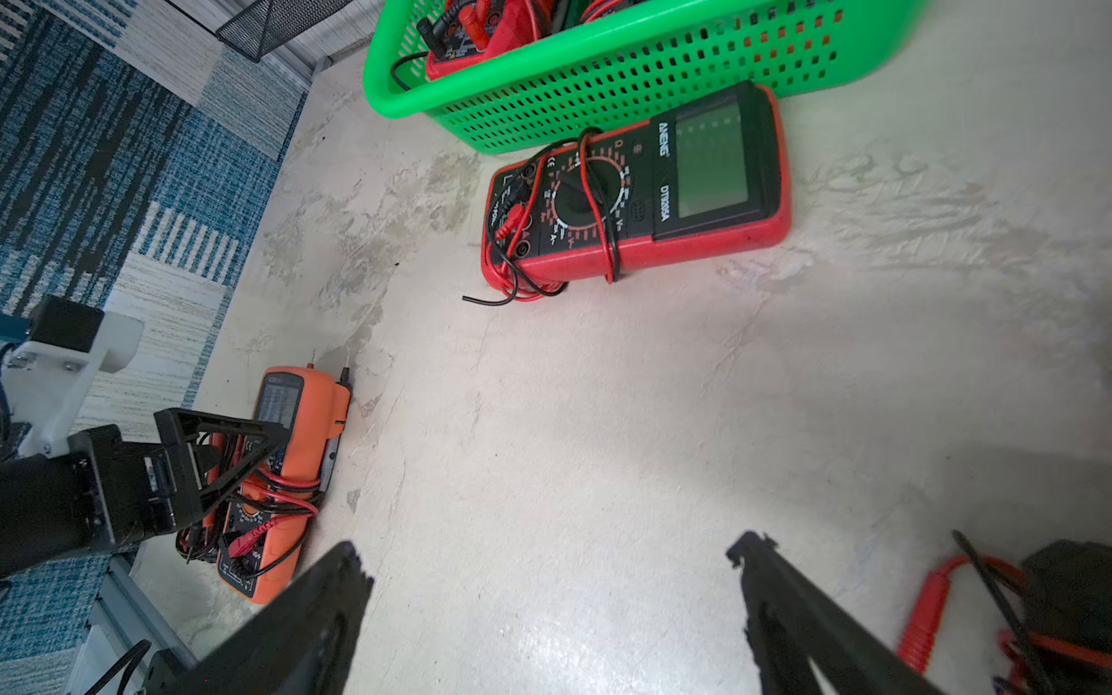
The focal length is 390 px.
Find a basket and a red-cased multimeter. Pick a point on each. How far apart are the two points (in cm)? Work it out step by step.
Basket: pixel (635, 63), depth ≈ 21.6 cm
Red-cased multimeter: pixel (692, 179), depth ≈ 21.3 cm
Offset in the image plane ≈ 6.8 cm
Depth offset = 21.6 - 21.3 = 0.3 cm
Distance = sqrt(offset in the image plane^2 + depth offset^2) = sqrt(6.8^2 + 0.3^2) = 6.8 cm
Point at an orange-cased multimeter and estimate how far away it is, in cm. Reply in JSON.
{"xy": [303, 401], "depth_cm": 32.4}
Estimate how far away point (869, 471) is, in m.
0.172
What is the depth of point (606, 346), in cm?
25.1
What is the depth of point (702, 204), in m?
0.207
